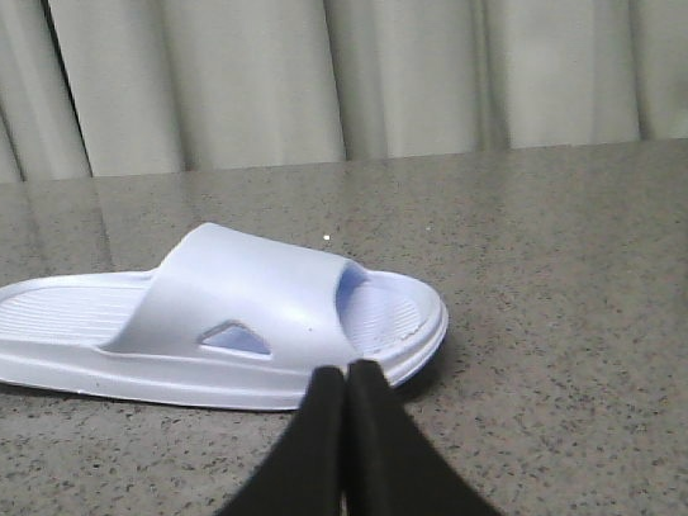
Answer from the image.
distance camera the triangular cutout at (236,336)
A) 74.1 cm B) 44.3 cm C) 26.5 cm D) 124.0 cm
C)

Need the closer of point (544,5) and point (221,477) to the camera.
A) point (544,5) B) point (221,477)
B)

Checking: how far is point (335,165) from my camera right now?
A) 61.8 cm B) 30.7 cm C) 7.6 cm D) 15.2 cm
A)

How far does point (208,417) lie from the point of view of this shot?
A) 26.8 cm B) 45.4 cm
A)

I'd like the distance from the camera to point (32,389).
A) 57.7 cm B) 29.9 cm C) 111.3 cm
B)

